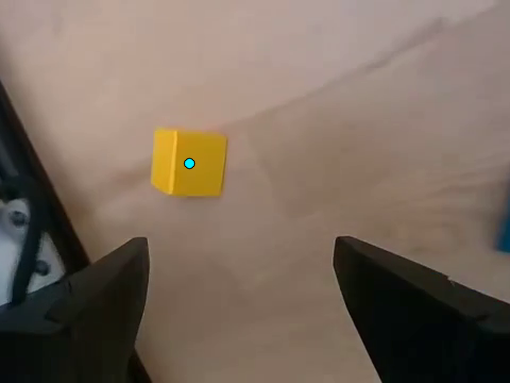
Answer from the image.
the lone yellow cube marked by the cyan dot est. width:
0.04 m
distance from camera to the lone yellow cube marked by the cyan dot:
0.17 m
